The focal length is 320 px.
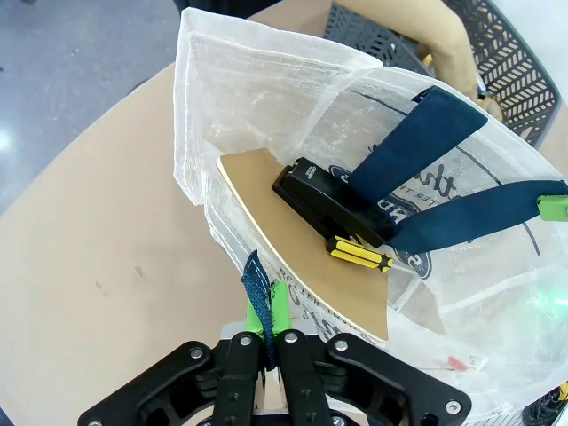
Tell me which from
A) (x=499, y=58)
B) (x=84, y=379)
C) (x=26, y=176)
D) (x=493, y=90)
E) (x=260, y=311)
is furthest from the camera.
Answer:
(x=26, y=176)

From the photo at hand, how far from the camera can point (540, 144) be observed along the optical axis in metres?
0.318

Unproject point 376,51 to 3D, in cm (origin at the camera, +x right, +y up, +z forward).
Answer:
(10.2, 18.2, 31.1)

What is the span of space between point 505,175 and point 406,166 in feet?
0.224

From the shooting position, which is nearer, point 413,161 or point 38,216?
point 413,161

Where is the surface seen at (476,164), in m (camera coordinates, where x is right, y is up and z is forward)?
(0.121, 0.033, 0.176)

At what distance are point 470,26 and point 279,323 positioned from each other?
1.747ft

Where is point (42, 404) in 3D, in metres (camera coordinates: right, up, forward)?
(-0.340, -0.263, 0.303)

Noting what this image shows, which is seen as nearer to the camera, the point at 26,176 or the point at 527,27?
the point at 527,27

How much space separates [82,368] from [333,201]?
36.4 centimetres

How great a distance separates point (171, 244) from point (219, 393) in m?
0.294

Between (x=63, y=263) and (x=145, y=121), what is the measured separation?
20.3cm

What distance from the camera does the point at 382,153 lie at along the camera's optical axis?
206 mm

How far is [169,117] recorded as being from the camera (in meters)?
0.361

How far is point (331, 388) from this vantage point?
98 mm

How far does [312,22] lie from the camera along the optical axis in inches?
15.56

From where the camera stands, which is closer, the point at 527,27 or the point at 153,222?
the point at 153,222

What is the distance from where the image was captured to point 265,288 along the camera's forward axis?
0.433ft

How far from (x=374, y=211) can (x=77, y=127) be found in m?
1.426

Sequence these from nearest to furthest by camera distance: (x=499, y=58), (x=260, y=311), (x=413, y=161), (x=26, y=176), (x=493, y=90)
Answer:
(x=260, y=311)
(x=413, y=161)
(x=499, y=58)
(x=493, y=90)
(x=26, y=176)

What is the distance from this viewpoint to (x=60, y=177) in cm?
33.7

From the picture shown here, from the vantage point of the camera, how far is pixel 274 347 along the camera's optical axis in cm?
10.5

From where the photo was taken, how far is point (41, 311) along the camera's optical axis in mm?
319
